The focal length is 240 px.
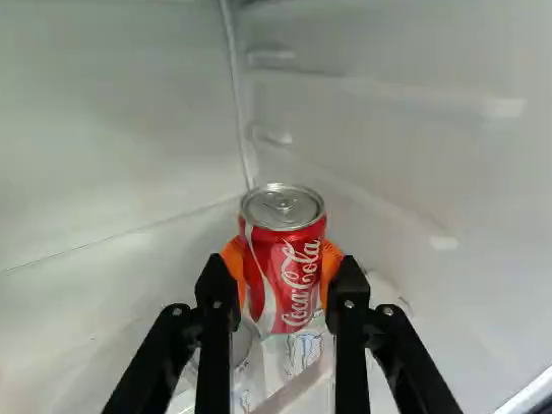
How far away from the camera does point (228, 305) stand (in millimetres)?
125

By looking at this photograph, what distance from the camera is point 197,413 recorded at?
83mm

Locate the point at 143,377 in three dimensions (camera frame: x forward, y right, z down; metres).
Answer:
(0.094, -0.050, 0.065)

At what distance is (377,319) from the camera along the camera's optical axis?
120 mm

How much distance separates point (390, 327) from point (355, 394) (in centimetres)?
3.9

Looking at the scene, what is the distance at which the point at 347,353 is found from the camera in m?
0.103

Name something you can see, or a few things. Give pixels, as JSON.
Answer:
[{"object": "red drink can", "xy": [286, 271]}]

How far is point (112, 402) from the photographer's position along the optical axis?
0.086 meters

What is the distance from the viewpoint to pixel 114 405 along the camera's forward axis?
0.085 m

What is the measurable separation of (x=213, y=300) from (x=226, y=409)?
1.94 inches

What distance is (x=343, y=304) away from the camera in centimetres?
12.6

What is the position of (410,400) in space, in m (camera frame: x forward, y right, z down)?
(0.092, 0.052, 0.075)

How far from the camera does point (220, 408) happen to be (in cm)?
8.4
